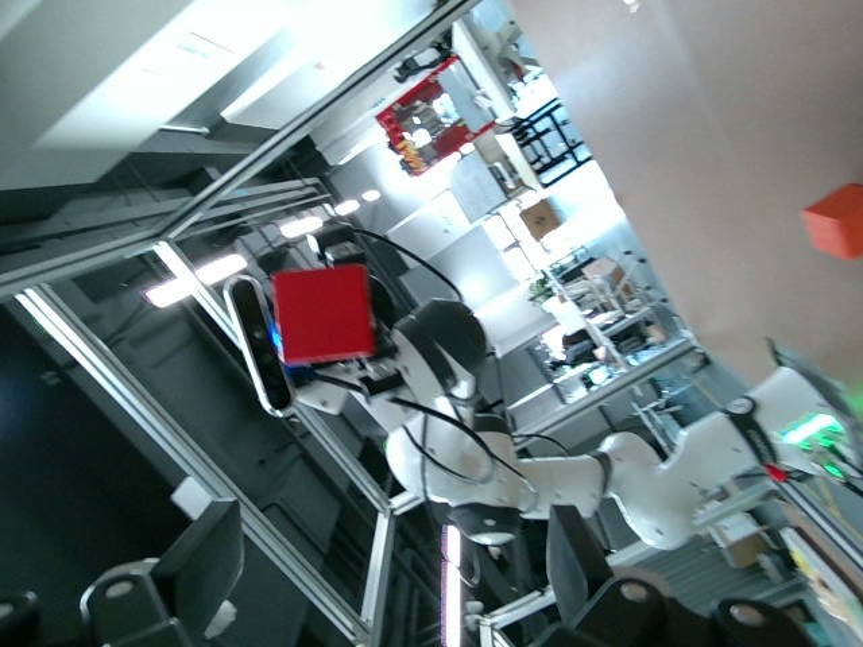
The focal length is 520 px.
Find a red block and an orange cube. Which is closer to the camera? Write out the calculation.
Red block: at (324, 313), depth ≈ 30.9 cm
Orange cube: at (836, 220), depth ≈ 48.4 cm
Depths: 30.9 < 48.4
Closer: red block
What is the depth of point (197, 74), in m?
3.182
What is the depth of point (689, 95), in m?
0.711
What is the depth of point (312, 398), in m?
0.446
